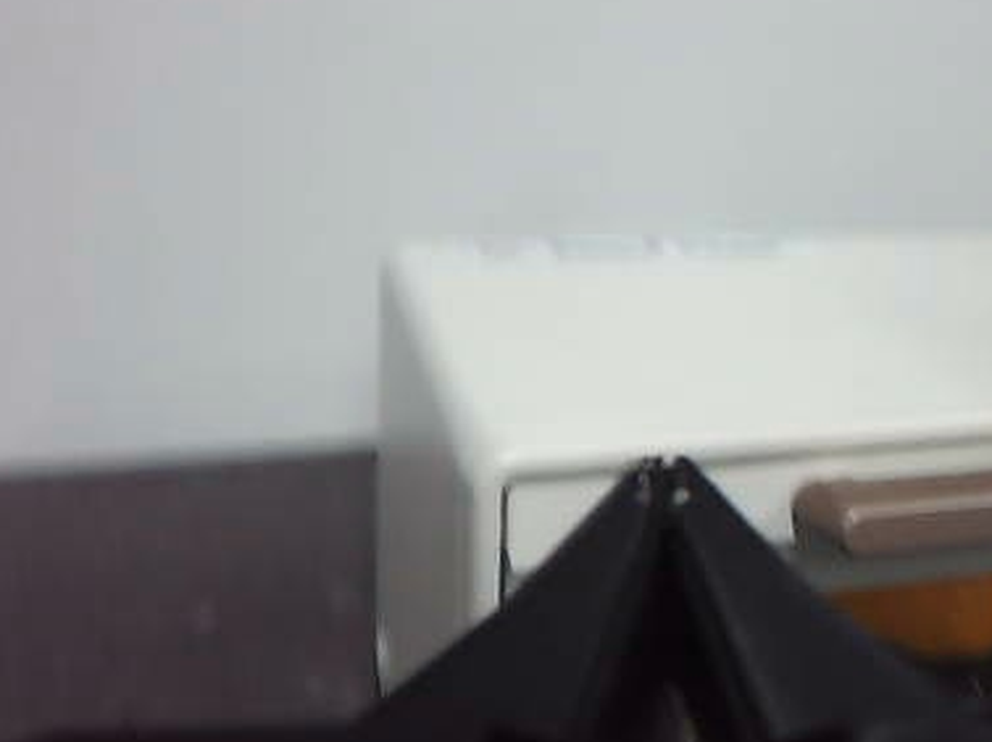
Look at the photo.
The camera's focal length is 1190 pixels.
The beige handle at column 938, row 511 lies roughly 180 millimetres from the fingertips.
